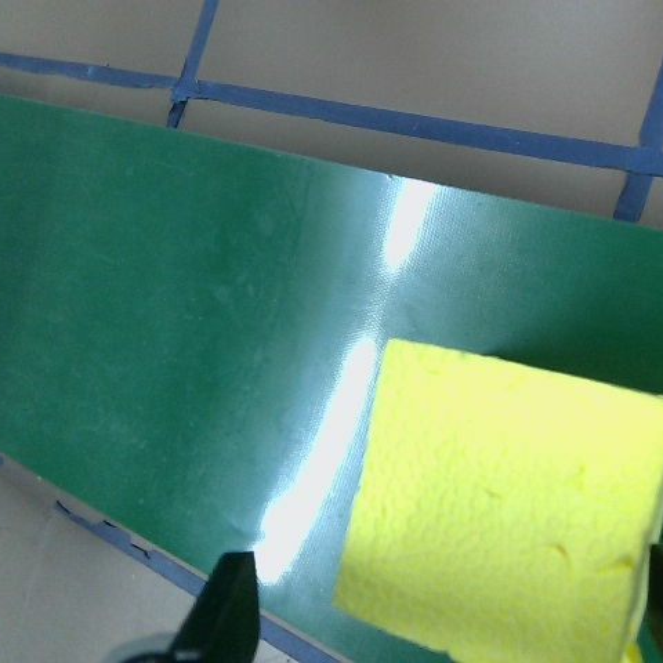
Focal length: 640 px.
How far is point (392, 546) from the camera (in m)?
0.146
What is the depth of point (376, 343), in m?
0.203
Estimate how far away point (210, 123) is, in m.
0.336
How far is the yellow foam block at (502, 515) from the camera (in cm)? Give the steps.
Real size ≈ 6.4 cm
Endpoints: (360, 483), (648, 549)
Size in pixels = √((648 - 360)² + (549 - 483)²) = 295 px
Distance from the camera = focal length · real size / size in pixels = 640 · 6.4 / 295 = 13.9 cm
